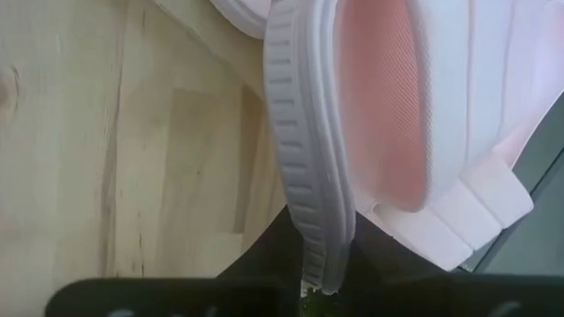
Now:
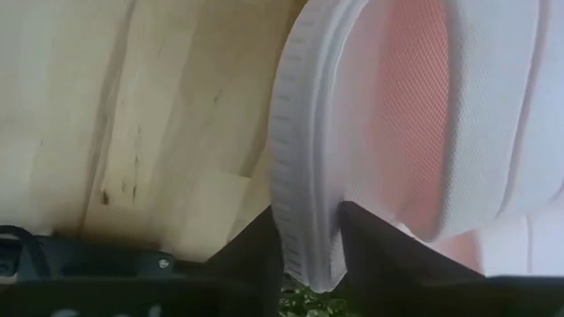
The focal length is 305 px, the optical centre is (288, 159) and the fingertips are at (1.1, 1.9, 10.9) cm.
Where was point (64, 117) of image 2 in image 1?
[74, 216]
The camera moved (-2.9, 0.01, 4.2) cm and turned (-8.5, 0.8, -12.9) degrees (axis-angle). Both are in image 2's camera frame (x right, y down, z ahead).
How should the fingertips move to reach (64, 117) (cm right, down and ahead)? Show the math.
Same point in image 1: (74, 216)
Lens distortion: small
With the camera's turn undone = (74, 216) rotated by (8.5, -0.8, 12.9) degrees = (66, 121)
Parallax in y = 121 - 117 = 4 px, too small to triangulate
Depth by eye ≈ 24.4 cm
Right of the camera ≈ -18.2 cm
Down from the camera ≈ -3.4 cm
Offset = (right, down, depth) - fingertips = (-18.2, -3.4, 24.4) - (1.1, 1.9, 10.9) = (-19.3, -5.3, 13.5) cm
Would closing now pinch that exact spot? no
